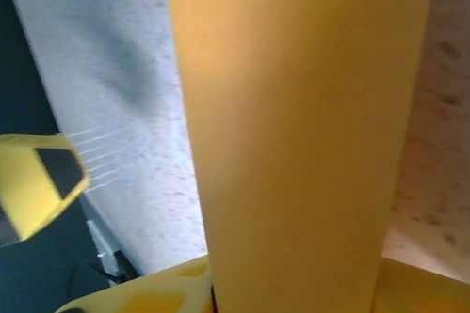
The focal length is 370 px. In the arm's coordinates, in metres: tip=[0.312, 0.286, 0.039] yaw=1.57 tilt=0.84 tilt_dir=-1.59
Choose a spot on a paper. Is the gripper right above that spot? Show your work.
Paper: pixel (299, 92)
Where the gripper would land: (365, 218)
Offset right in the picture ≈ 0.017 m (measured parallel to the ground, though from here the point appears left of the landing spot)
Offset up in the picture ≈ 0.055 m
Picture right, in the arm's axes = (cos(yaw), sin(yaw)) = (cos(1.57), sin(1.57)) = (0.001, 1.000)
Picture up, in the arm's axes = (-sin(yaw), cos(yaw)) = (-1.000, 0.001)
Move = offset right × picture right + offset up × picture up = 0.017 × (0.001, 1.000) + 0.055 × (-1.000, 0.001) = (-0.055, 0.017) m
Target = tip + move = (0.312, 0.286) + (-0.055, 0.017) = (0.257, 0.303) m
Distance to move = √((-0.055)² + 0.017²) = 0.058 m
Lined up (within 0.02 m)? 0.058 ≥ 0.02, so no
